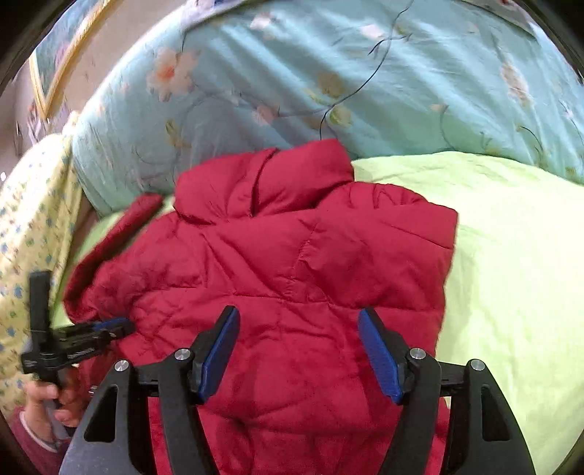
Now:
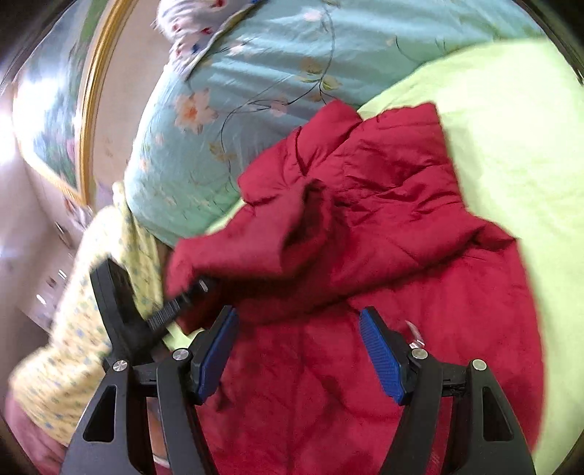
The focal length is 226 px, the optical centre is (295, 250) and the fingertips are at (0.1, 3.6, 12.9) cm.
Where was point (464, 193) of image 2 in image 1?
[438, 345]
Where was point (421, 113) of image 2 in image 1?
[439, 222]
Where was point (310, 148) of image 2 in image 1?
[275, 185]
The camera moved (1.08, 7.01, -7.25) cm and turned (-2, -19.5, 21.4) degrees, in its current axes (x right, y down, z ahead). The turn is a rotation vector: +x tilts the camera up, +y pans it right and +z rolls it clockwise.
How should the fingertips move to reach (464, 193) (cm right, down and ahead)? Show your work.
Same point in image 1: (438, 345)
Lens distortion: noticeable, but triangulation still works here
With the camera's turn undone = (438, 345) rotated by (2, 19.5, -21.4) degrees = (617, 273)
Disparity in x = 617 − 464 = 153 px
Pixels from centre = 617 − 295 = 322 px
Depth = (focal length × move right − pixels from centre × move ahead) / disparity = (226 × 1.08 − 322 × (-7.25)) / 153 = (244.08 − (-2334.5)) / 153 = 2578.58 / 153 = 16.9 cm
Right of the camera ≈ 16.4 cm
Down from the camera ≈ -5.4 cm
From the fingertips = (right, down, depth) − fingertips = (16.4, -5.4, 16.9) − (0.1, 3.6, 12.9) = (16.3, -9.0, 4.0) cm
Is that point where the fingertips would close? no
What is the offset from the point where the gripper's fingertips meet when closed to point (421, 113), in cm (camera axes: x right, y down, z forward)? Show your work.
Same point in image 1: (439, 222)
Lens distortion: too large to triangulate
Depth by eye ≈ 17.9 cm
Right of the camera ≈ 13.3 cm
Down from the camera ≈ -14.5 cm
From the fingertips = (right, down, depth) − fingertips = (13.3, -14.5, 17.9) − (0.1, 3.6, 12.9) = (13.2, -18.1, 5.0) cm
Is that point where the fingertips would close? no
